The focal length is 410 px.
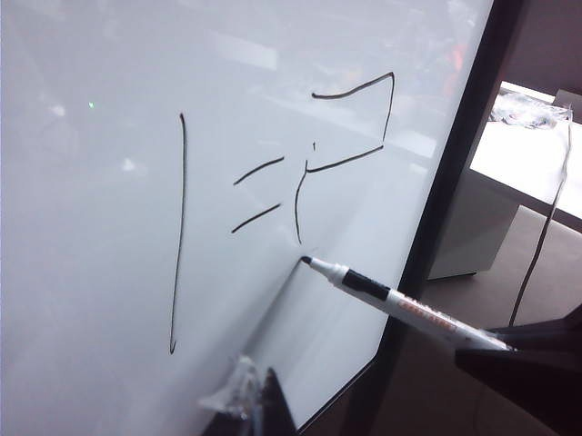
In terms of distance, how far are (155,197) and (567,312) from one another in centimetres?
190.2

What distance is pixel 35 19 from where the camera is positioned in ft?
0.36

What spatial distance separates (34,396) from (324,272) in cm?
16.4

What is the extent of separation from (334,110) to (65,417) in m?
0.20

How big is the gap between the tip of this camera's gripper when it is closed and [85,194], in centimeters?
9.2

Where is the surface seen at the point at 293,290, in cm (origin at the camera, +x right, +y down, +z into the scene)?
(-0.4, 4.9, 28.3)

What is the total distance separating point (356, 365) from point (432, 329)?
263 millimetres

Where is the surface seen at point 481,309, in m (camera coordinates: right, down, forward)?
(0.709, 0.351, 1.610)

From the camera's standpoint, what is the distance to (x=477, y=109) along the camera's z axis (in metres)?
0.35

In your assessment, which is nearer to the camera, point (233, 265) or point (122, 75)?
point (122, 75)

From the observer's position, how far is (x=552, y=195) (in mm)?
772

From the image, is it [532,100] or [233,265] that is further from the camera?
[532,100]

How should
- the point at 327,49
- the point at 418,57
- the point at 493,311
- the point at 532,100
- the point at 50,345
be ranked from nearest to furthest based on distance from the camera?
1. the point at 50,345
2. the point at 327,49
3. the point at 418,57
4. the point at 532,100
5. the point at 493,311

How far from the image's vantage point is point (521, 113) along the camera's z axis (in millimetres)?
1124

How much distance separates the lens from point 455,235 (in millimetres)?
1577

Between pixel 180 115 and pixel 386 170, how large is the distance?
187 mm

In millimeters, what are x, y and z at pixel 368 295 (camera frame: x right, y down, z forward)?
(43, 47, 253)

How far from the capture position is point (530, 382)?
0.22m

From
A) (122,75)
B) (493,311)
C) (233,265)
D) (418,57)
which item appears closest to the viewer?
(122,75)

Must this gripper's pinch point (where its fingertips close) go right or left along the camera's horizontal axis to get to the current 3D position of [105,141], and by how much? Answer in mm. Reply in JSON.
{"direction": "left", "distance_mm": 55}

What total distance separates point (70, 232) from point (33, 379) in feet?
0.21

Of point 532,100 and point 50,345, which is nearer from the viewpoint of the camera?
point 50,345

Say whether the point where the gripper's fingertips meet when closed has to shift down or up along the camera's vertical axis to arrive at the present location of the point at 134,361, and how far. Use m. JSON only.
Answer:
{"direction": "down", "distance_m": 0.030}

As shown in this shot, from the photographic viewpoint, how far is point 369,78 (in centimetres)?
23.5

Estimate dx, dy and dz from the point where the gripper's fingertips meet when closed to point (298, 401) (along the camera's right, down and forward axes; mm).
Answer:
(9, 137, 300)

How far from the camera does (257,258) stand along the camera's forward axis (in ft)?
0.77

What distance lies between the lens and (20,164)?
12.3 centimetres
